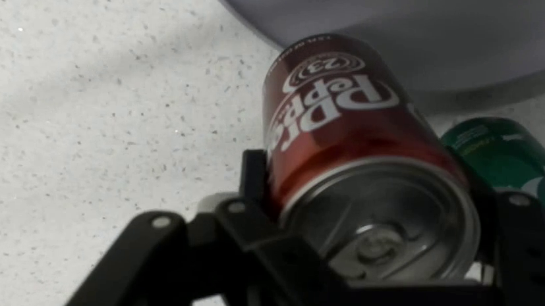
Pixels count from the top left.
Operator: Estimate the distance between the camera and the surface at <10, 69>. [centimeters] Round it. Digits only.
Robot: 24
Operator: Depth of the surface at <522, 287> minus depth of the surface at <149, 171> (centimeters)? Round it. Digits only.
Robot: -19
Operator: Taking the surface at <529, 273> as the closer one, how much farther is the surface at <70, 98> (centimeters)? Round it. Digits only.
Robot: 16
